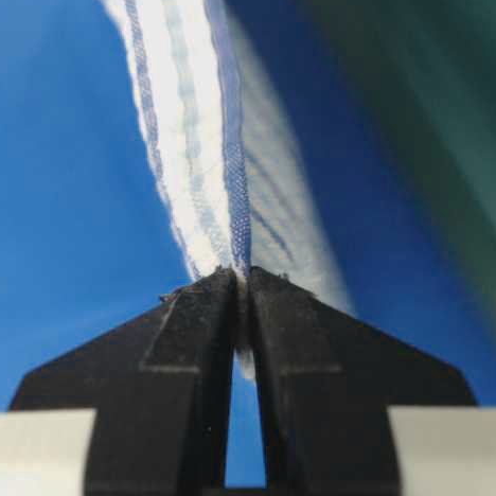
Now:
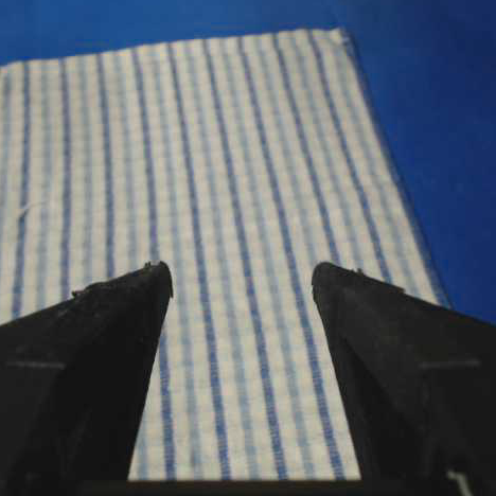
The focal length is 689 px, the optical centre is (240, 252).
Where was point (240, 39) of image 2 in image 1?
out of view
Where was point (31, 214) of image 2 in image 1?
out of view
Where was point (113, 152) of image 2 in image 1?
out of view
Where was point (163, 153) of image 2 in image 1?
out of view
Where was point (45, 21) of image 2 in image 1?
out of view
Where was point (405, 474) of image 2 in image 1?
on the gripper
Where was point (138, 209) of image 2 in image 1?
out of view
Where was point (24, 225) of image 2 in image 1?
out of view
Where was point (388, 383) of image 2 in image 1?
on the gripper
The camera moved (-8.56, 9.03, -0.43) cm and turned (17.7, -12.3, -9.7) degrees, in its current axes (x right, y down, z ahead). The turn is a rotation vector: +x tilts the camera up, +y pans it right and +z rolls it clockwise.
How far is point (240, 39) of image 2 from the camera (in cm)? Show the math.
Match in image 1: out of view, so can't triangulate
Depth ≈ 51.5 cm
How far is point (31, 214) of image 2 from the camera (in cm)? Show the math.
Match in image 1: out of view, so can't triangulate
Depth ≈ 41.9 cm
